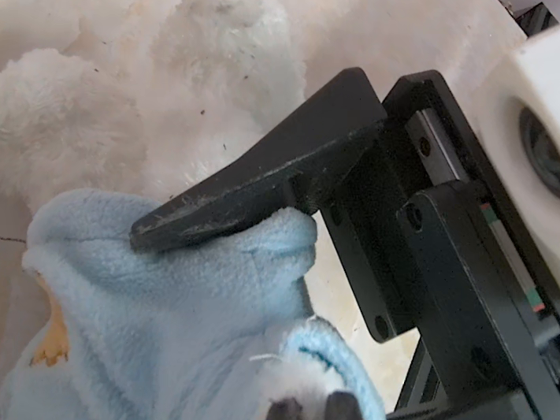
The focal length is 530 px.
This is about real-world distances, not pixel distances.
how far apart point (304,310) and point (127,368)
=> Close to 4.8 centimeters.
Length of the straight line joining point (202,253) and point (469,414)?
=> That's roughly 7.9 centimeters.
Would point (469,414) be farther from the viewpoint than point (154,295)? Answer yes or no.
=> no
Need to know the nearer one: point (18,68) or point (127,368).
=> Point (127,368) is nearer the lens.
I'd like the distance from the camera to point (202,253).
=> I'd say 15.5 centimeters.
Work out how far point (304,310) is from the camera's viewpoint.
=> It's 15.1 centimeters away.
